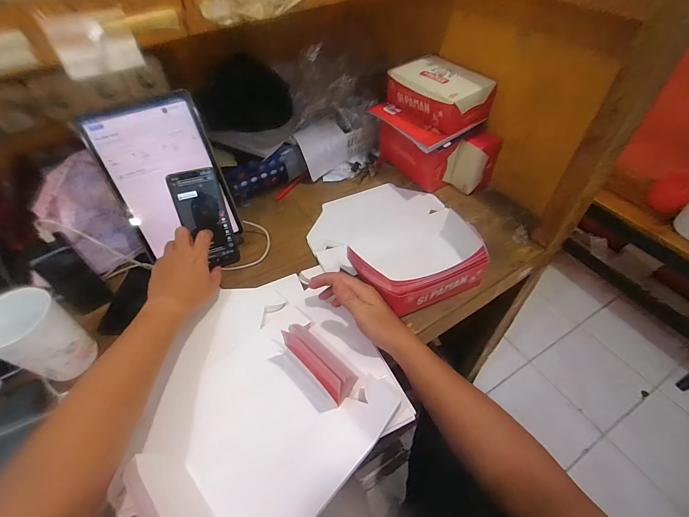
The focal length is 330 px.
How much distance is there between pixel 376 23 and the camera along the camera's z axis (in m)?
0.738

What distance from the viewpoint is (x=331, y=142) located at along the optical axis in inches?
29.34

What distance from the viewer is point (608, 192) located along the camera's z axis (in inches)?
43.92

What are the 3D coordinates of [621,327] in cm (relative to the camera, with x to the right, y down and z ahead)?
(106.1, 26.5, 127.7)

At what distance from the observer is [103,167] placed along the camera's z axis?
0.517m

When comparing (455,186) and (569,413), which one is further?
(569,413)

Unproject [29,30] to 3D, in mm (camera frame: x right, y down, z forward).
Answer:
(-328, -238, 348)

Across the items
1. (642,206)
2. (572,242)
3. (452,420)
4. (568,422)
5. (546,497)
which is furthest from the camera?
(572,242)

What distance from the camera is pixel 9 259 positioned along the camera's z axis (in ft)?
2.075

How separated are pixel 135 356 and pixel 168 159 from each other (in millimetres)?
335

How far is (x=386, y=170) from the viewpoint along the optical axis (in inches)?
30.92

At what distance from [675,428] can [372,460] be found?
0.981 meters

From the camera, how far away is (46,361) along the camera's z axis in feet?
1.408

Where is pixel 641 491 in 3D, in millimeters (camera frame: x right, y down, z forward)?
(885, 694, 993)

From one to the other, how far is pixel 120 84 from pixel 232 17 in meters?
0.438

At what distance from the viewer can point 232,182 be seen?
27.83 inches

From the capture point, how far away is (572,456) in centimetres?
110.8

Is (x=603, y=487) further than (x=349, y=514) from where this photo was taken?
Yes

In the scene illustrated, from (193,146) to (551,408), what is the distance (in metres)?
1.344

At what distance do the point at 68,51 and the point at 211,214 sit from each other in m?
0.276

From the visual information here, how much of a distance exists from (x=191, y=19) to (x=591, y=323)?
1.546 meters

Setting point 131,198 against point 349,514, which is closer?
point 349,514

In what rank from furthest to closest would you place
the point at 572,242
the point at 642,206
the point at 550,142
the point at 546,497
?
the point at 572,242 → the point at 642,206 → the point at 550,142 → the point at 546,497
